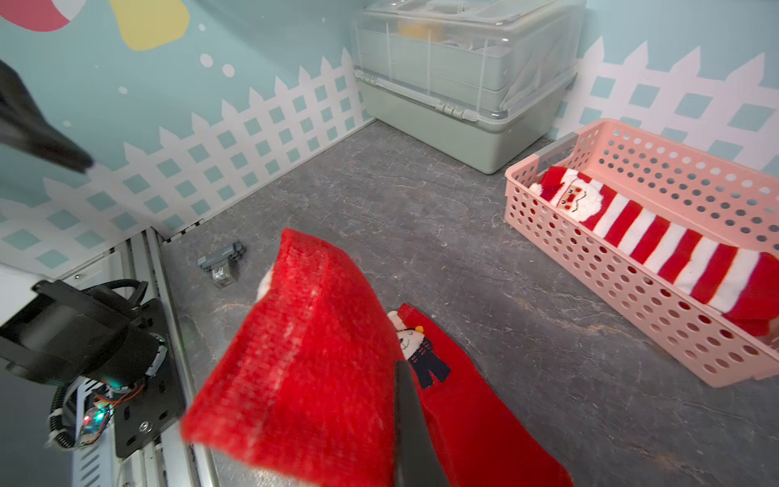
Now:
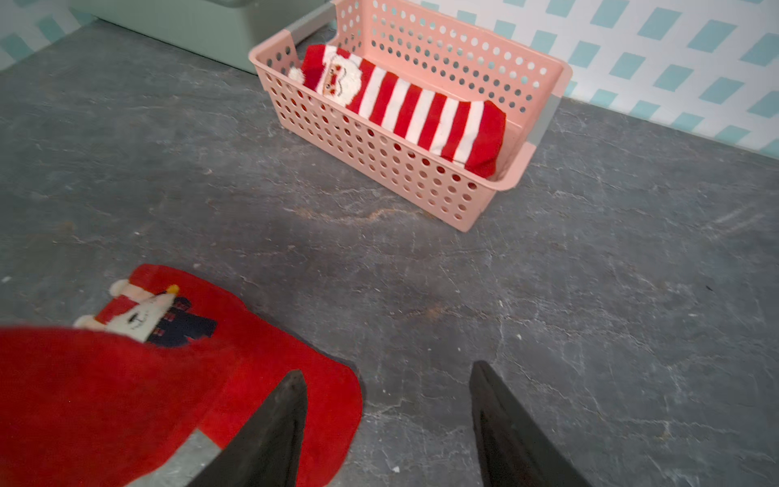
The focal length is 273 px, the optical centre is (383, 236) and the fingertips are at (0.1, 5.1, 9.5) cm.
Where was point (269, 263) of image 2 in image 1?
[489, 336]
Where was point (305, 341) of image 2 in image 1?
[519, 421]
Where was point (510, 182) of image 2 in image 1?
out of view
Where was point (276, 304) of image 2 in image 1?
[494, 375]
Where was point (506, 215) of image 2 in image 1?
out of view
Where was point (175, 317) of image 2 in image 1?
[424, 353]
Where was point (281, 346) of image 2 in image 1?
[502, 416]
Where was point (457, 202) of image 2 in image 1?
[716, 355]
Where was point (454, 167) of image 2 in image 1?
[717, 317]
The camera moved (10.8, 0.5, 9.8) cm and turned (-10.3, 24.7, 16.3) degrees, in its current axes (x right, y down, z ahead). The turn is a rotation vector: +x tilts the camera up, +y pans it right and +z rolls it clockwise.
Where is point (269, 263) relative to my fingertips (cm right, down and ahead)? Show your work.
Match in image 1: (489, 336)
Lens distortion: small
Corrected for the turn = (489, 336) rotated by (10.3, -24.7, -16.3) degrees = (380, 264)
Disparity in x = 380 - 269 = 111 px
Pixels from centre = 380 - 383 = -3 px
Depth = (focal length * move right - pixels from centre * move ahead) / disparity = (273 * 10.8 - (-3) * 9.8) / 111 = (2948.4 - (-29.4)) / 111 = 2977.8 / 111 = 26.8 cm
Right of the camera ≈ -11.2 cm
Down from the camera ≈ 2.5 cm
Offset = (right, down, depth) - fingertips = (-11.2, 2.5, 26.8) - (0.1, 5.1, 9.5) = (-11.3, -2.6, 17.3) cm
Between the fingers? no
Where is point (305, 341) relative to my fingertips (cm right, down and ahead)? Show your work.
Match in image 1: (519, 421)
Lens distortion: small
Corrected for the turn = (519, 421) rotated by (10.3, -24.7, -16.3) degrees = (417, 319)
Disparity in x = 417 - 305 = 112 px
Pixels from centre = 417 - 383 = 34 px
Depth = (focal length * move right - pixels from centre * move ahead) / disparity = (273 * 10.8 - 34 * 9.8) / 112 = (2948.4 - 333.2) / 112 = 2615.2 / 112 = 23.3 cm
Right of the camera ≈ -6.7 cm
Down from the camera ≈ 8.5 cm
Offset = (right, down, depth) - fingertips = (-6.7, 8.5, 23.3) - (0.1, 5.1, 9.5) = (-6.8, 3.4, 13.8) cm
Between the fingers? no
